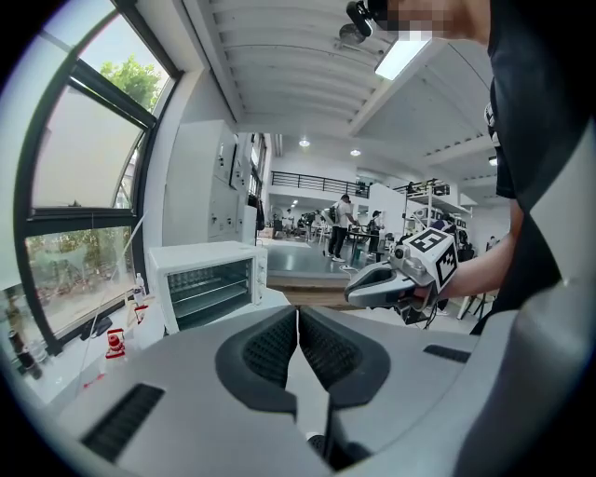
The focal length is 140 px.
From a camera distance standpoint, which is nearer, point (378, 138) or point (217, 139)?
point (217, 139)

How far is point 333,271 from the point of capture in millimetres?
2606

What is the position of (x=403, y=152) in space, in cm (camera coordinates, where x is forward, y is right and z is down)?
(223.5, 219.2, -170.6)

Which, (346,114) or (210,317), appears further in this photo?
(346,114)

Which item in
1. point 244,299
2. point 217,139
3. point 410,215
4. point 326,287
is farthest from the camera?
point 410,215

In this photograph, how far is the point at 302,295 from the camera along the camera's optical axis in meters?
1.886

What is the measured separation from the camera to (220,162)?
922 millimetres

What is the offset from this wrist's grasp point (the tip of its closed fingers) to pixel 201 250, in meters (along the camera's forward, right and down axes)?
(0.370, -0.374, 0.004)

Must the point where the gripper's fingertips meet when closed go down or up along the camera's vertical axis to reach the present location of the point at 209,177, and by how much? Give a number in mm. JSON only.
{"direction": "up", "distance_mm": 460}

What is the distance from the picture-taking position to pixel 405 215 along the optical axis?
239.0 cm

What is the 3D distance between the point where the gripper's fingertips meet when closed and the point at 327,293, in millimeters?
2075

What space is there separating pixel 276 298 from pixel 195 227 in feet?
2.468

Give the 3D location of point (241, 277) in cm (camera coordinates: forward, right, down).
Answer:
(59.7, -24.9, 18.9)

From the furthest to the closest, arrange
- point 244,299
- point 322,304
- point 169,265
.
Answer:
point 322,304 → point 244,299 → point 169,265

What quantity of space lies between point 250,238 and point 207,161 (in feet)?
4.466

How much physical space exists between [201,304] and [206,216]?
0.669m

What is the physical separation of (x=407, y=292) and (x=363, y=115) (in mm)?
2373

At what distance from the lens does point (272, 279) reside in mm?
2079

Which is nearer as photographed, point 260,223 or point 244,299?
point 244,299

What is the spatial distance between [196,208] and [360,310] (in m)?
2.172

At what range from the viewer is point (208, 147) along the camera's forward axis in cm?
83.2

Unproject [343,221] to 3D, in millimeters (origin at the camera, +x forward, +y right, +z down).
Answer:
(3292, 1115, -338)

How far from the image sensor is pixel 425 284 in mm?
155

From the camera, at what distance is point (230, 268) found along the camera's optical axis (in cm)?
63.4

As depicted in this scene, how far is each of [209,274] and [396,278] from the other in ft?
2.461

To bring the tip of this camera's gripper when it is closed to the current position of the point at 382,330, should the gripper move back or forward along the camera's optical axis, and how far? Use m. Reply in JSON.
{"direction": "back", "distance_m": 0.053}

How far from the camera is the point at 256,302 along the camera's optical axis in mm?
592
